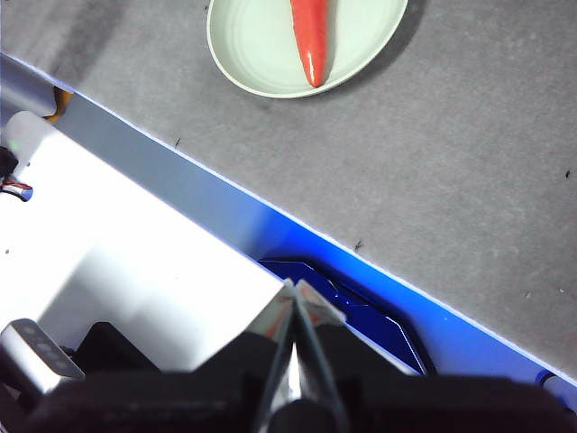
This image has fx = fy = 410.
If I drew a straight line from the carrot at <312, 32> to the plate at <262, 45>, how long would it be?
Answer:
2.7 inches
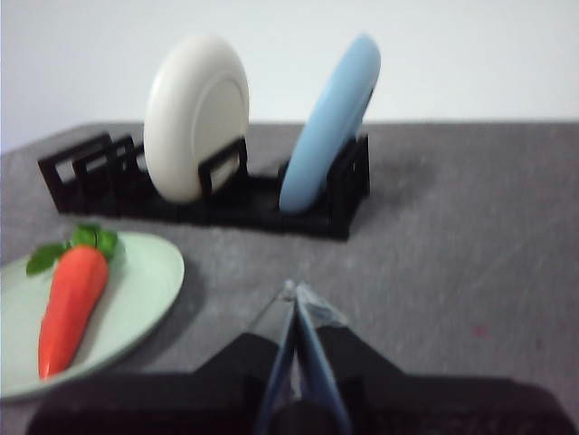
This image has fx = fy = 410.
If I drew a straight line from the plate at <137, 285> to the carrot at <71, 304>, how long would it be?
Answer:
2.6 inches
